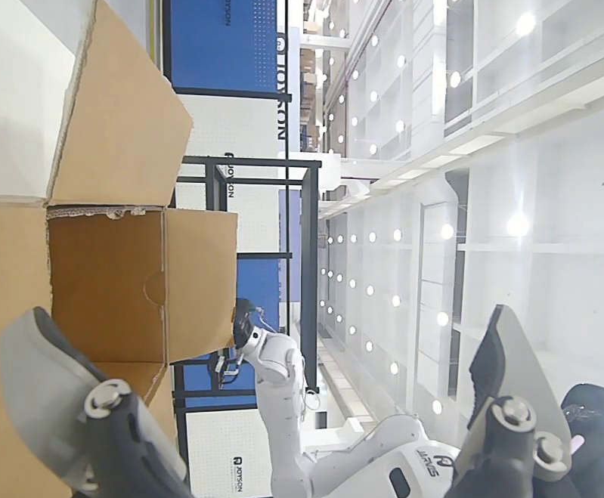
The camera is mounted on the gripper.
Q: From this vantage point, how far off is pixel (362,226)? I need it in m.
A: 7.90
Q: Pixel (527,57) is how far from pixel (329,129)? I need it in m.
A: 3.76
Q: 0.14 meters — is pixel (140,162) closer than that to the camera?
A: No
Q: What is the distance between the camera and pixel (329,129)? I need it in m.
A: 7.56
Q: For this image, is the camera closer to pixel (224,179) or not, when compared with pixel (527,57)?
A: Yes
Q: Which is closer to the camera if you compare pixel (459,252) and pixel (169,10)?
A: pixel (169,10)
